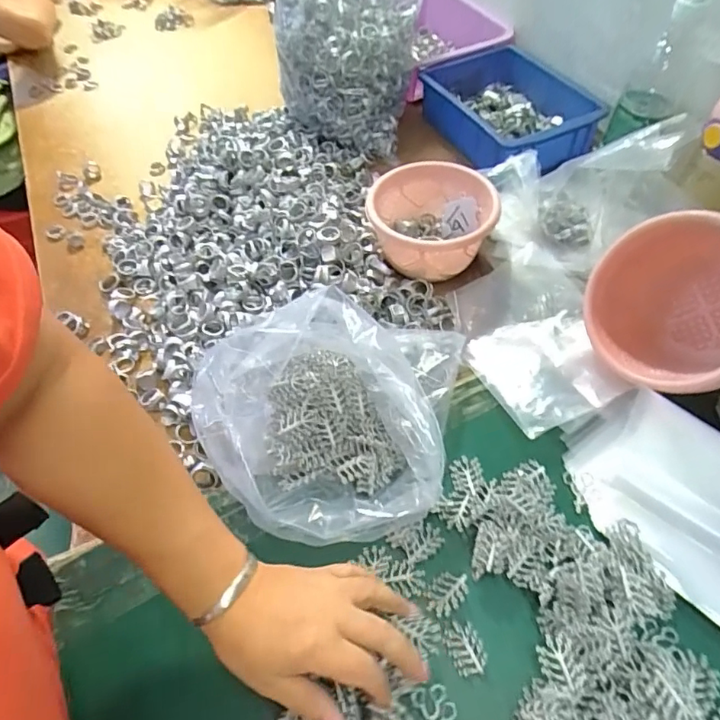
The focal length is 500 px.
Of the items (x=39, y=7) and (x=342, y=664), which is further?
(x=39, y=7)

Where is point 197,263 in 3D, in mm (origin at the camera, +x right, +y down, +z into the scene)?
(-197, -117, 604)

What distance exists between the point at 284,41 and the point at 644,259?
0.56m

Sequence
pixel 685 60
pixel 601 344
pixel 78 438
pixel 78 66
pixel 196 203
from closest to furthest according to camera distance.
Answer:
pixel 78 438 → pixel 601 344 → pixel 685 60 → pixel 196 203 → pixel 78 66

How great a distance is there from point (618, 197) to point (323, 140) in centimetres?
42.2

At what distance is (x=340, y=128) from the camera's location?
0.72 m

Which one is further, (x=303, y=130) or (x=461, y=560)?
(x=303, y=130)

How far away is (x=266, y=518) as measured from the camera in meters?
0.39

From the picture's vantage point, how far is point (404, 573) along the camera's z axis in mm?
403

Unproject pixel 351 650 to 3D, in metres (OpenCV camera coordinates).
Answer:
(-0.005, 0.182, 0.313)

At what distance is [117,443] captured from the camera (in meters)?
0.30

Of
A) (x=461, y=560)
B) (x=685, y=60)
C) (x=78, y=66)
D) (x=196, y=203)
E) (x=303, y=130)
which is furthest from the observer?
(x=78, y=66)

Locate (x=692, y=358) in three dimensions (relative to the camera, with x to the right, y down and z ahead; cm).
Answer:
(32.2, -0.1, 48.3)

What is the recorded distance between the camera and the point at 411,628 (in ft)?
1.20

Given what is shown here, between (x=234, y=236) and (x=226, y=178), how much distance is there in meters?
0.10

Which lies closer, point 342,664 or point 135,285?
point 342,664

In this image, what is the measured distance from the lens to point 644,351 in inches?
20.36

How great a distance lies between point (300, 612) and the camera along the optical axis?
1.055 feet

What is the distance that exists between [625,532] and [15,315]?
440 mm

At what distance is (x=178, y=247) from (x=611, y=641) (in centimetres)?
59.4

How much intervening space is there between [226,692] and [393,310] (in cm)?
37.5

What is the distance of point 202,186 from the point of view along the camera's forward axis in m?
0.67

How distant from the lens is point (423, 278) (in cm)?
59.4
